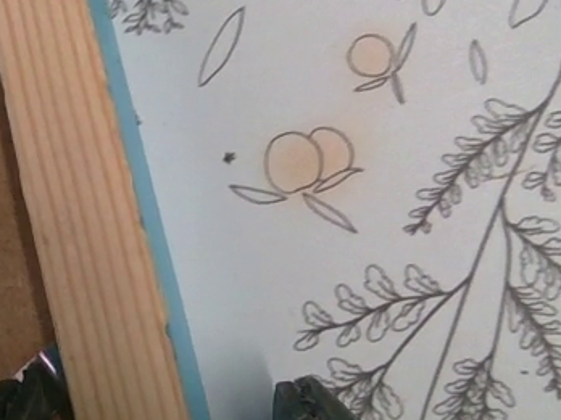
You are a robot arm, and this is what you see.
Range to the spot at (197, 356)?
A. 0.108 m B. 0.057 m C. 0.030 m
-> A. 0.108 m
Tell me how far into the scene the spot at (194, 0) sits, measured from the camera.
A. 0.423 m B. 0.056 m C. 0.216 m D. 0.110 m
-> D. 0.110 m
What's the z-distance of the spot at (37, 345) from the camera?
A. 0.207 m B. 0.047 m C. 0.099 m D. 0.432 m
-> C. 0.099 m
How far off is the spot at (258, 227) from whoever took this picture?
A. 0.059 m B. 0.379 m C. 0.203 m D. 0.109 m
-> D. 0.109 m
